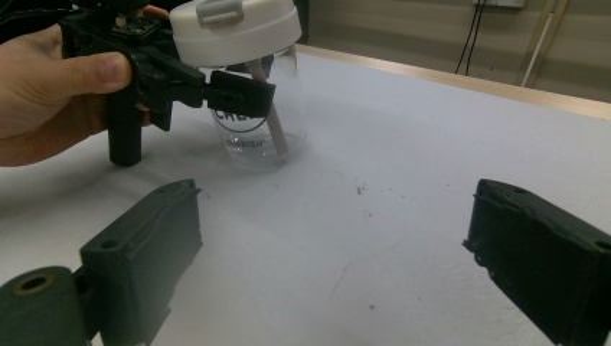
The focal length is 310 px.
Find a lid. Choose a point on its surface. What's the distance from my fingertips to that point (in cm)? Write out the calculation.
Where the fingertips would meet: pixel (329, 191), depth ~ 11.2 cm
Lid: pixel (229, 32), depth ~ 17.0 cm
Forward = object depth - fingertip depth = 17.0 - 11.2 = 5.8 cm
Right of the fingertips ~ -5.0 cm
Down from the fingertips ~ -8.3 cm
Total distance = sqrt(forward**2 + right**2 + down**2) = sqrt(5.8**2 + (-5.0)**2 + (-8.3)**2) = 11.3 cm
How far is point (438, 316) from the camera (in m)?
0.146
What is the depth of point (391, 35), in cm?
141.8
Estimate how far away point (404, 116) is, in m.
0.303
